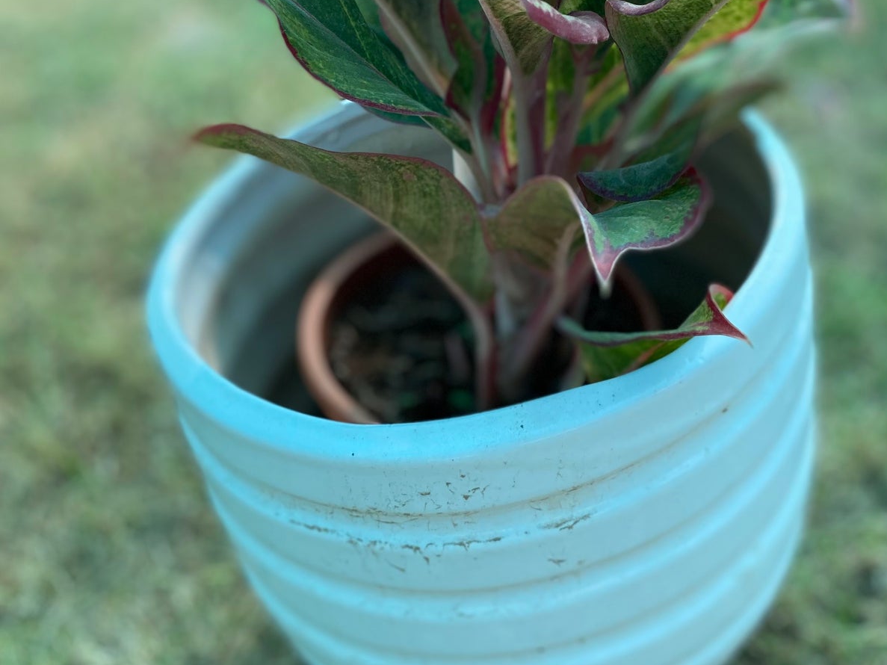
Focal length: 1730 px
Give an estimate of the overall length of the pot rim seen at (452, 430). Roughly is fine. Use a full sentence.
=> Lengthwise, the pot rim seen at (452, 430) comes in at around 10 inches.
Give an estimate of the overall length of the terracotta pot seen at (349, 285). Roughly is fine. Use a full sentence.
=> Lengthwise, the terracotta pot seen at (349, 285) comes in at around 7 inches.
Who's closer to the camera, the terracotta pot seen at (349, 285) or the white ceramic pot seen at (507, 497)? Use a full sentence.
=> Out of the terracotta pot seen at (349, 285) and the white ceramic pot seen at (507, 497), closest to the camera is the white ceramic pot.
